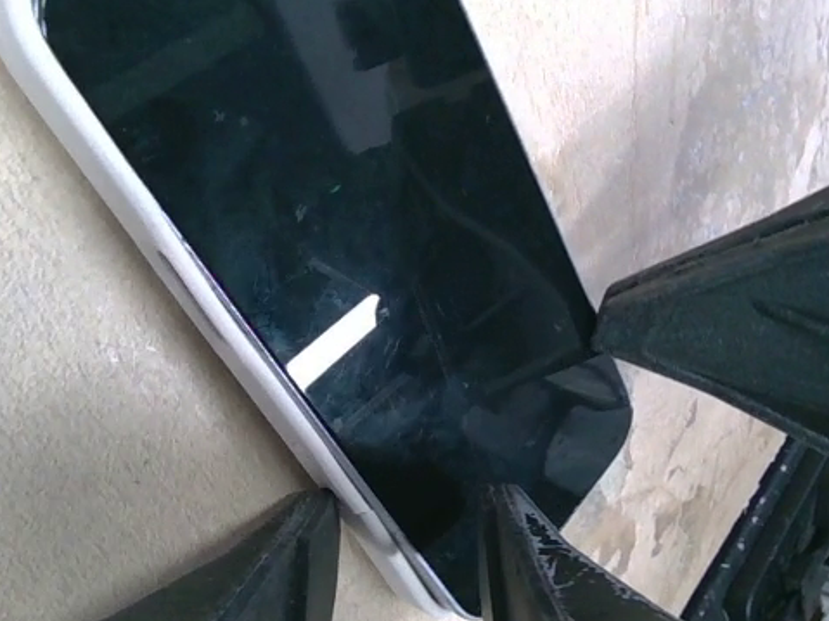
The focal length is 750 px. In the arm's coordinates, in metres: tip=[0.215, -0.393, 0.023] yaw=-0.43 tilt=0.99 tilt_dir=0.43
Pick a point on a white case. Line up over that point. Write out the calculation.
White case: pixel (302, 438)
Spot straight below the gripper: (405, 501)
Error right in the picture ≈ -0.023 m
Error up in the picture ≈ 0.016 m
Picture right, in the arm's axes = (cos(yaw), sin(yaw)) = (cos(-0.43), sin(-0.43)) = (0.909, -0.417)
Picture up, in the arm's axes = (-sin(yaw), cos(yaw)) = (0.417, 0.909)
Move = error right × picture right + error up × picture up = -0.023 × (0.909, -0.417) + 0.016 × (0.417, 0.909) = (-0.014, 0.024) m
Goal = tip + move = (0.215, -0.393) + (-0.014, 0.024) = (0.201, -0.369) m
Distance to move = √((-0.014)² + 0.024²) = 0.028 m
Lined up already (within 0.02 m)? 0.028 ≥ 0.02, so no
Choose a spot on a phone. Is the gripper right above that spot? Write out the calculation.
Phone: pixel (262, 92)
Spot straight below the gripper: (405, 501)
Error right in the picture ≈ -0.031 m
Error up in the picture ≈ 0.074 m
Picture right, in the arm's axes = (cos(yaw), sin(yaw)) = (cos(-0.43), sin(-0.43)) = (0.909, -0.417)
Picture up, in the arm's axes = (-sin(yaw), cos(yaw)) = (0.417, 0.909)
Move = error right × picture right + error up × picture up = -0.031 × (0.909, -0.417) + 0.074 × (0.417, 0.909) = (0.003, 0.080) m
Goal = tip + move = (0.215, -0.393) + (0.003, 0.080) = (0.218, -0.313) m
Distance to move = √(0.003² + 0.080²) = 0.080 m
Lined up (within 0.02 m)? 0.080 ≥ 0.02, so no
